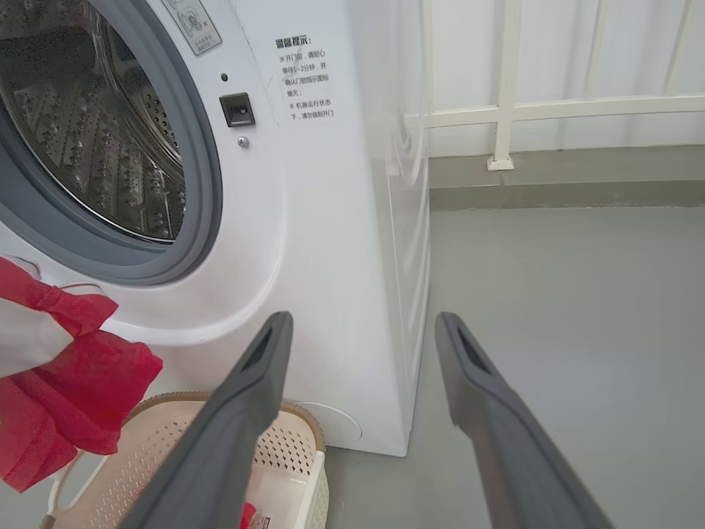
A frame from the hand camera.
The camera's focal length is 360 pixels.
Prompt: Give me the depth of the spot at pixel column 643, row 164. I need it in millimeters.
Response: 1039 millimeters

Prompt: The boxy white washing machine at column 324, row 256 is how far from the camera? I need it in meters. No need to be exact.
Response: 0.31 meters

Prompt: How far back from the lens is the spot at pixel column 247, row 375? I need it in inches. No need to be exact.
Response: 3 inches

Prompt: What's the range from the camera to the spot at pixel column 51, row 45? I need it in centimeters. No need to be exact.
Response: 55 centimeters

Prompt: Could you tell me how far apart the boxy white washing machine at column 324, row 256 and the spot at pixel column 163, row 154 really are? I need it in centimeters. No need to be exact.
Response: 61 centimeters

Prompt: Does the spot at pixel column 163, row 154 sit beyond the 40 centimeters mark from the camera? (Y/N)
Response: Y

